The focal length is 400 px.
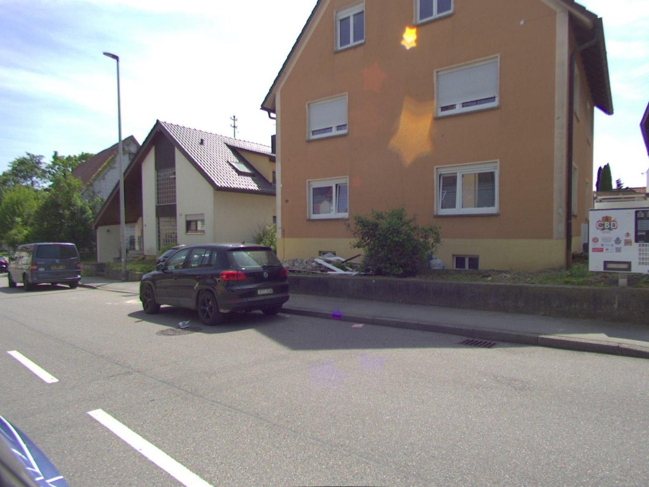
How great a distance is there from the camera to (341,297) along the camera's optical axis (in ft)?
33.9

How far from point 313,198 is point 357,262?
3.23 meters

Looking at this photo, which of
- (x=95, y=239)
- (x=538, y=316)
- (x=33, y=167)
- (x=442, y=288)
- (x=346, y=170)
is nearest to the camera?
(x=538, y=316)

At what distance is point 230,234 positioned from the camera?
21.7 metres

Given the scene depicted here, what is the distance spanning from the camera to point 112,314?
10128 mm

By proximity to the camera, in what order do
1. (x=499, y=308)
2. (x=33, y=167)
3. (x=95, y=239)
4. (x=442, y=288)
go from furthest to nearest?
(x=33, y=167) > (x=95, y=239) > (x=442, y=288) > (x=499, y=308)

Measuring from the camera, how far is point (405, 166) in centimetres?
1243

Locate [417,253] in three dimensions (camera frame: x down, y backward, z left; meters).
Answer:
(0.25, -10.40, -2.42)

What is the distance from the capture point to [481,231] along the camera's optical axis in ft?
36.4

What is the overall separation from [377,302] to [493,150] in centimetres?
528

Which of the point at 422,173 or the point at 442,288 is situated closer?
the point at 442,288

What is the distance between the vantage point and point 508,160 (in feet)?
34.8

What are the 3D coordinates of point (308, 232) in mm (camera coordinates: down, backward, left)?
(-400, -14939, 573)

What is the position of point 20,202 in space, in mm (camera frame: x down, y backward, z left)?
(-4081, -42868, 31014)

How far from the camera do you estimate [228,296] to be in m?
7.81

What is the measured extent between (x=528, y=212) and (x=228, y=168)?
54.6 feet

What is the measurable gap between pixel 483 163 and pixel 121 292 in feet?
44.7

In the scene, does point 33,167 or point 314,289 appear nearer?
point 314,289

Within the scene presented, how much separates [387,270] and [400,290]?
4.37 ft

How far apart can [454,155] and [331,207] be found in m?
4.81

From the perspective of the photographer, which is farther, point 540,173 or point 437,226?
point 437,226

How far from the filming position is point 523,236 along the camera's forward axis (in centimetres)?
1041

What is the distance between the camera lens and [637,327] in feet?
20.0
